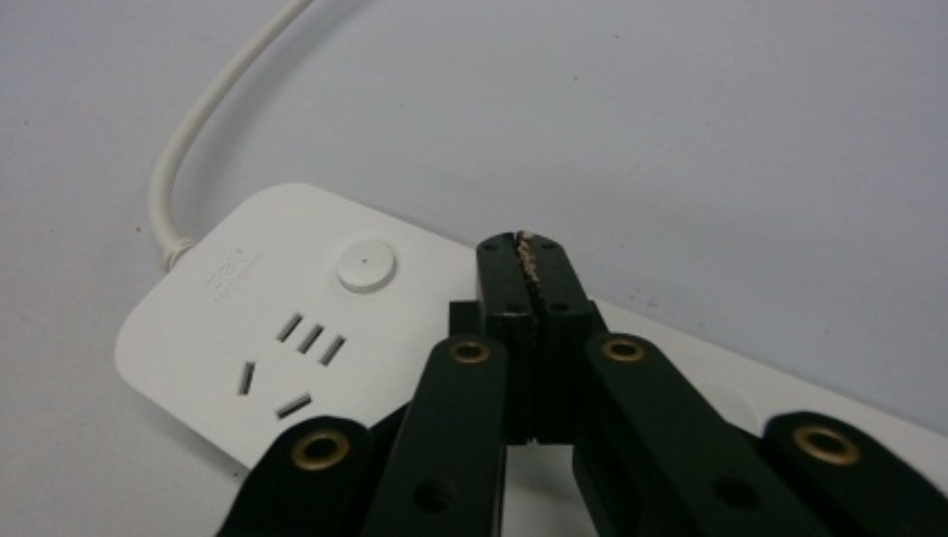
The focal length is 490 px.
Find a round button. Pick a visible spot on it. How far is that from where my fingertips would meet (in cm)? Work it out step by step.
Where the fingertips would meet: pixel (511, 296), depth ~ 11.2 cm
Round button: pixel (367, 267), depth ~ 11.8 cm
Forward = object depth - fingertip depth = 11.8 - 11.2 = 0.6 cm
Right of the fingertips ~ -3.4 cm
Down from the fingertips ~ -0.7 cm
Straight-line distance = sqrt(forward**2 + right**2 + down**2) = sqrt(0.6**2 + (-3.4)**2 + (-0.7)**2) = 3.5 cm
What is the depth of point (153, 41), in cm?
25.6
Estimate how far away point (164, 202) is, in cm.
15.5
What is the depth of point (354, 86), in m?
0.22
